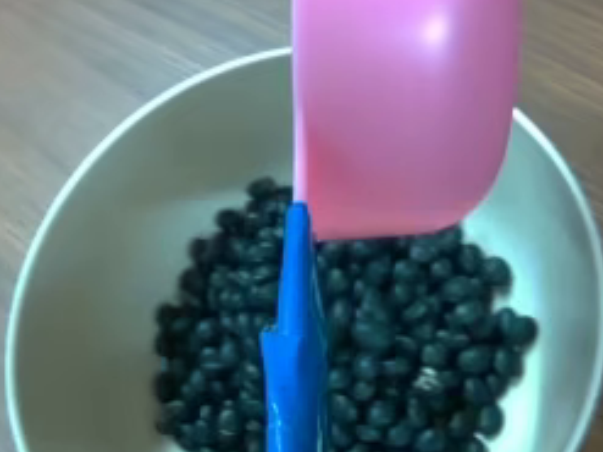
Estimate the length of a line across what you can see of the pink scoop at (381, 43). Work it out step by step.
Real span ≈ 3.5 cm
Endpoints: (294, 43), (518, 43)
Span in pixels = 518 - 294 = 224 px
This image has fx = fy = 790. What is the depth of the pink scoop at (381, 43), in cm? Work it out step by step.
Depth = focal length * real span / span in pixels = 790 * 3.5 / 224 = 12.3 cm
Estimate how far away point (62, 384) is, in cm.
24.4
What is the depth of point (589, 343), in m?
0.197
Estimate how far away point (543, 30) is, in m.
0.346
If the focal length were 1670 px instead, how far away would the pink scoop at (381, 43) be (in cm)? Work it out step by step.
Depth = focal length * real span / span in pixels = 1670 * 3.5 / 224 = 26.1 cm
